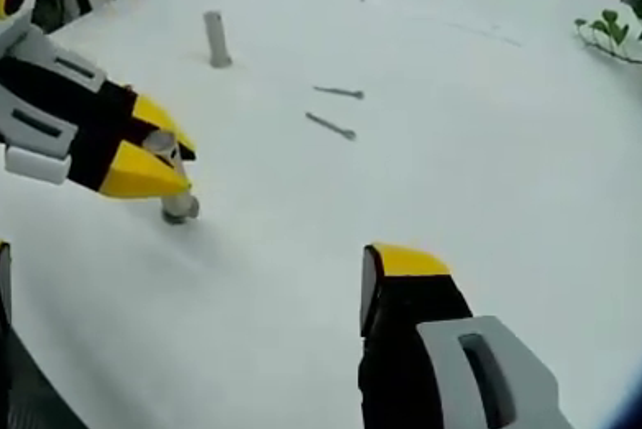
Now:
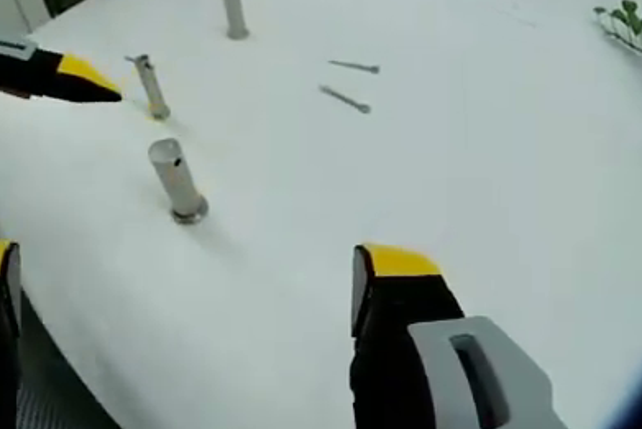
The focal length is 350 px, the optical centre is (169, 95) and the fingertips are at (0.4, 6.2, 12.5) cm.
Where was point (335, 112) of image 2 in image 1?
[320, 138]
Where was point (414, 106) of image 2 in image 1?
[398, 129]
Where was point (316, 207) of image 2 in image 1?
[306, 231]
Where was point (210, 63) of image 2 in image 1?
[195, 91]
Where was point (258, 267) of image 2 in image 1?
[253, 283]
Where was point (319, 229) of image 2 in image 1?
[312, 245]
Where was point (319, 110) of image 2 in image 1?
[305, 137]
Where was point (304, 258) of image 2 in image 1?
[298, 276]
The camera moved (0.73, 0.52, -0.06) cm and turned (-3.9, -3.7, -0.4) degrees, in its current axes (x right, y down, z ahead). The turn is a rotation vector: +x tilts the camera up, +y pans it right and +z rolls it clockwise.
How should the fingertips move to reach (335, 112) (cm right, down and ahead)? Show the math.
In image 1: (320, 138)
Lens distortion: too large to triangulate
Estimated depth ≈ 26.7 cm
Right of the camera ≈ 13.7 cm
Down from the camera ≈ 1.4 cm
Offset = (right, down, depth) - fingertips = (13.7, 1.4, 26.7) - (0.4, 6.2, 12.5) = (13.3, -4.8, 14.2) cm
Between the fingers? no
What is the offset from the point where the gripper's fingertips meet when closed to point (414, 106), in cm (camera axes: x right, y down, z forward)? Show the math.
In image 1: (398, 129)
Lens distortion: too large to triangulate
Estimated depth ≈ 24.3 cm
Right of the camera ≈ 20.7 cm
Down from the camera ≈ 0.9 cm
Offset = (right, down, depth) - fingertips = (20.7, 0.9, 24.3) - (0.4, 6.2, 12.5) = (20.3, -5.3, 11.8) cm
Between the fingers? no
